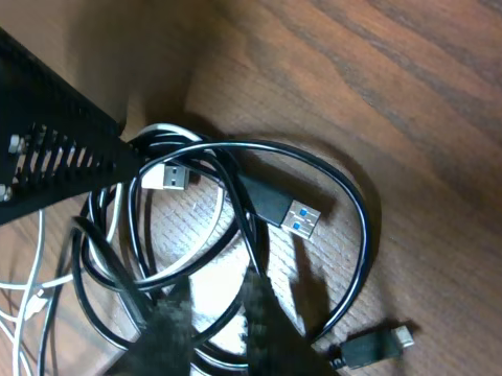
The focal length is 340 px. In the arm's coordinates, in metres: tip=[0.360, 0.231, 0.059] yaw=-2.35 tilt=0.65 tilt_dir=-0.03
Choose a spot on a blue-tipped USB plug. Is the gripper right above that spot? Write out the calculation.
Blue-tipped USB plug: at (291, 213)
Going straight down, the gripper lands at: (278, 268)
Gap right in the image ≈ 0.009 m
Gap up in the image ≈ 0.025 m
Image right, in the arm's axes = (cos(yaw), sin(yaw)) = (cos(-2.35), sin(-2.35)) = (-0.703, -0.711)
Image up, in the arm's axes = (-sin(yaw), cos(yaw)) = (0.711, -0.703)
Move = gap right × image right + gap up × image up = 0.009 × (-0.703, -0.711) + 0.025 × (0.711, -0.703) = (0.011, -0.024) m
Target = tip + move = (0.360, 0.231) + (0.011, -0.024) = (0.371, 0.207) m
Length of the move = √(0.011² + (-0.024)²) = 0.026 m
Lined up (within 0.02 m)? 0.026 ≥ 0.02, so no
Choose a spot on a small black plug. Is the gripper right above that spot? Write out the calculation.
Small black plug: at (374, 343)
Going straight down, the gripper lands at: (278, 268)
Gap right in the image ≈ 0.039 m
Gap up in the image ≈ -0.024 m
Image right, in the arm's axes = (cos(yaw), sin(yaw)) = (cos(-2.35), sin(-2.35)) = (-0.703, -0.711)
Image up, in the arm's axes = (-sin(yaw), cos(yaw)) = (0.711, -0.703)
Move = gap right × image right + gap up × image up = 0.039 × (-0.703, -0.711) + (-0.024) × (0.711, -0.703) = (-0.044, -0.011) m
Target = tip + move = (0.360, 0.231) + (-0.044, -0.011) = (0.316, 0.220) m
Length of the move = √((-0.044)² + (-0.011)²) = 0.045 m
Lined up (within 0.02 m)? 0.045 ≥ 0.02, so no
